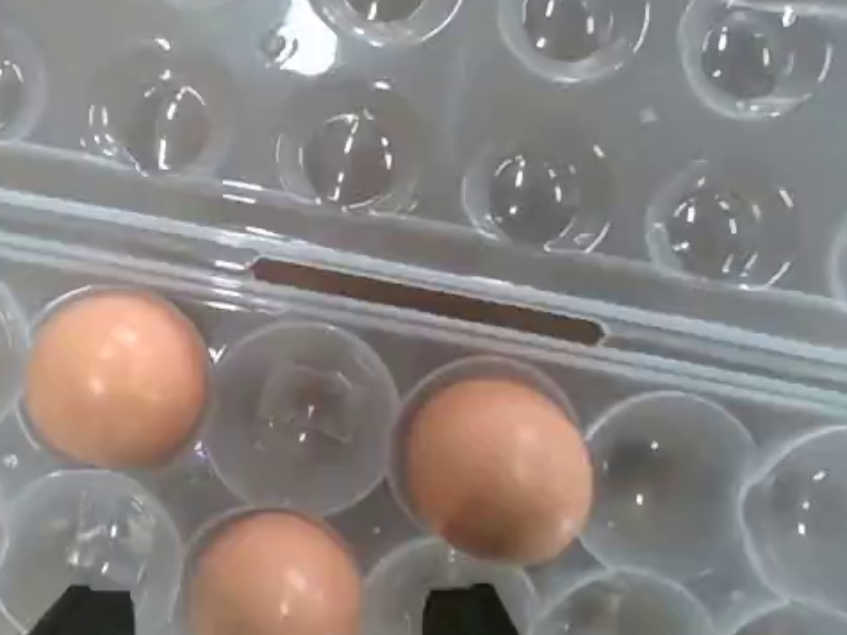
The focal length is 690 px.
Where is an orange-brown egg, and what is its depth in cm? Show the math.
Pixel: (118, 362)
Opposite edges: (27, 379), (205, 379)
Size in the image = 205 - 27 = 178 px
Real size: about 4.0 cm
Distance = focal length * real size / size in the image = 690 * 4.0 / 178 = 15.5 cm
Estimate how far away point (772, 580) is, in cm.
18.2
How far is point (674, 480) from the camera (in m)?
0.184
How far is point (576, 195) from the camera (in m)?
0.174
